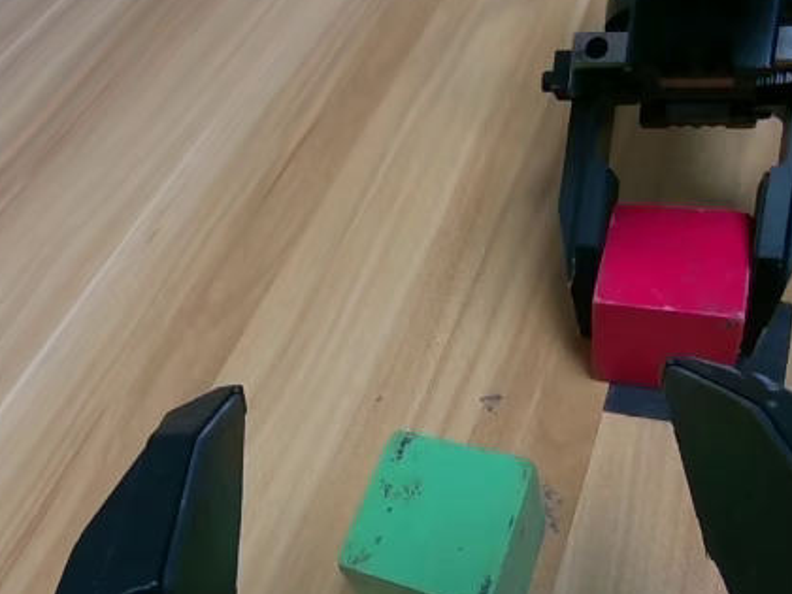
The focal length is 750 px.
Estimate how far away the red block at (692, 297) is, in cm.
20.1
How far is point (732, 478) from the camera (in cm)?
10.1
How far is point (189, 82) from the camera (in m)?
0.403
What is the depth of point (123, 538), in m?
0.083
